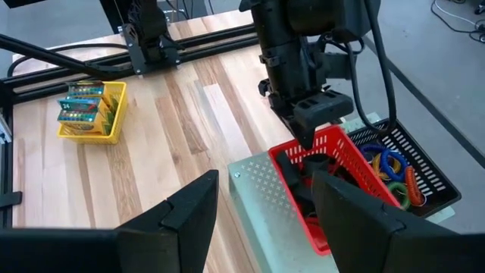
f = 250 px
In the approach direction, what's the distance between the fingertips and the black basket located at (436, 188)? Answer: Around 9.2 in
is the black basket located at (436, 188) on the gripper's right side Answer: Yes
